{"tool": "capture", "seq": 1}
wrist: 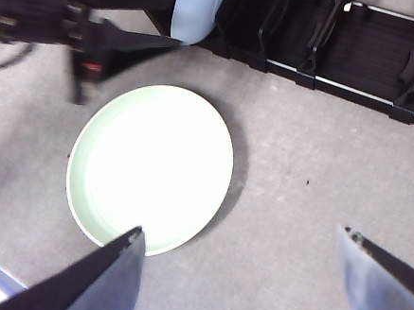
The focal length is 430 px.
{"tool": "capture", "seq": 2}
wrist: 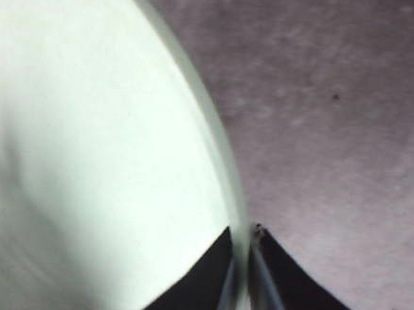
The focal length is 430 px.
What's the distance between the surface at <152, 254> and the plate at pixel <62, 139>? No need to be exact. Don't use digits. Six centimetres
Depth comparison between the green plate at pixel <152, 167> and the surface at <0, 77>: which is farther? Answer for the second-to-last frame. The surface at <0, 77>
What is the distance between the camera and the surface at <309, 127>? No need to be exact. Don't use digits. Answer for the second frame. Thirty-two centimetres
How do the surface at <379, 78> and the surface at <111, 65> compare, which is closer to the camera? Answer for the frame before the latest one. The surface at <111, 65>
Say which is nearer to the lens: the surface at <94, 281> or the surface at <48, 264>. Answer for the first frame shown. The surface at <94, 281>
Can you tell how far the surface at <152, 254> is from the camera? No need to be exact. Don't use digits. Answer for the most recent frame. Seventeen centimetres
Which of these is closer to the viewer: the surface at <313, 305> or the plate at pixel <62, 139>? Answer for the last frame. The surface at <313, 305>
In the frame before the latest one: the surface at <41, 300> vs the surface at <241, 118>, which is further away The surface at <241, 118>
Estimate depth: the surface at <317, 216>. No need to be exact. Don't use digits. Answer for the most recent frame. Thirty-three centimetres
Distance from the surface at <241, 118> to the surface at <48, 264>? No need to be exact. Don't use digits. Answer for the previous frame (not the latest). Twenty-eight centimetres
